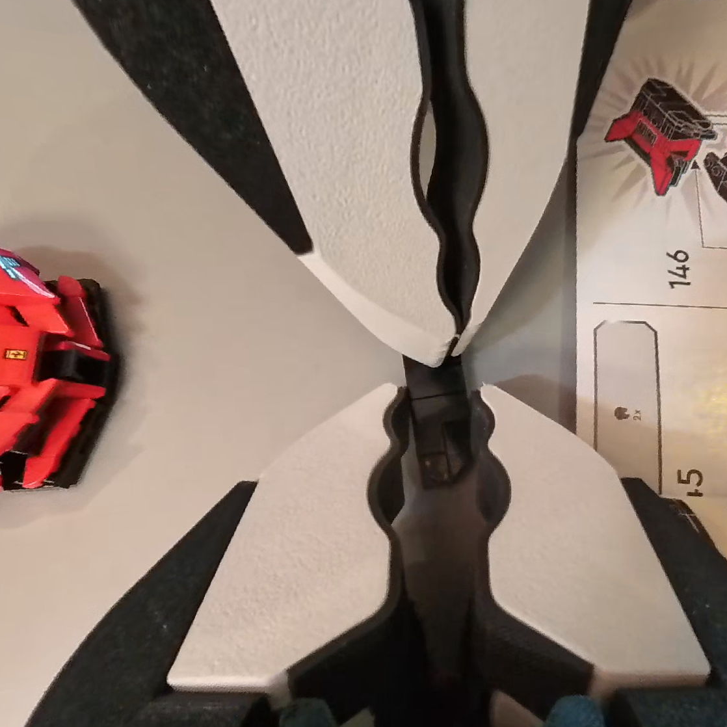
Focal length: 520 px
Need to know if the spot at column 417, row 324 is further from the camera than the spot at column 64, row 264. Return JSON. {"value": false}
How far is the spot at column 231, row 36 from where the picture was taken (mm)? Return JSON. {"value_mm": 75}
What's the distance between the spot at column 155, row 127 and the spot at column 478, row 71 (mm)? Return JSON. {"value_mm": 147}
